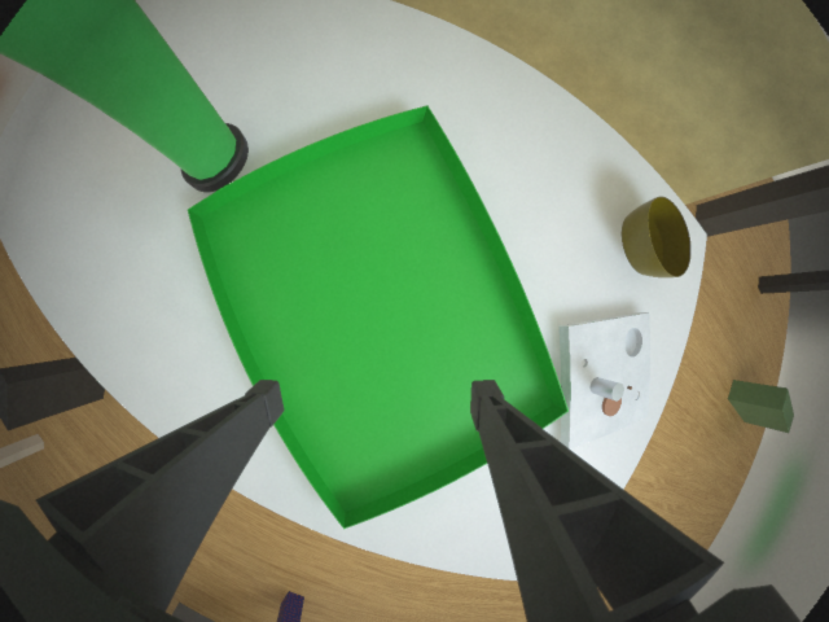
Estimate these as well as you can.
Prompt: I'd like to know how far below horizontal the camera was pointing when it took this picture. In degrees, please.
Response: 81

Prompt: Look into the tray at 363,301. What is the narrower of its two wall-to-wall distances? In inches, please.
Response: 11.4

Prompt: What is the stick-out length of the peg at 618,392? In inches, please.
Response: 1.7

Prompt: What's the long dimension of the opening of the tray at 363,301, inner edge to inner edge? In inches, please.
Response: 15.3

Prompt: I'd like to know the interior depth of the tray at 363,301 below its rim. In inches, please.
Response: 1.3

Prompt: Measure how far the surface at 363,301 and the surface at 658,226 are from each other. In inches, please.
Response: 18.6

